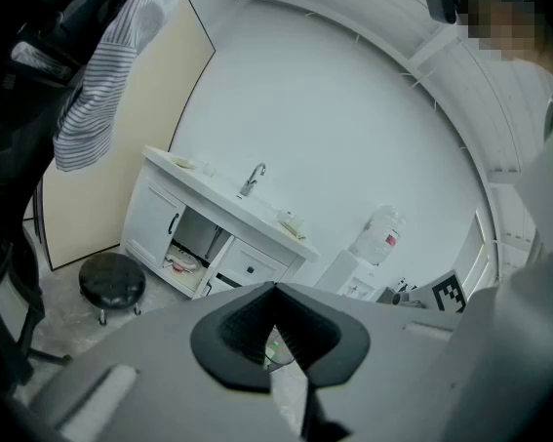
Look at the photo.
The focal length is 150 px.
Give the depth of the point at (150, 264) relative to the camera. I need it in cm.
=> approximately 69.2 cm
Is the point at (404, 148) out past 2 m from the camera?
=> no
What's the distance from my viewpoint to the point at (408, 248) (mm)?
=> approximately 1182 mm
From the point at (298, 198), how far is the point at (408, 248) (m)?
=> approximately 1.233 m
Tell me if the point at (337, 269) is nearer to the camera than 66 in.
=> yes
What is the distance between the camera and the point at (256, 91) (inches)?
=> approximately 35.5 in
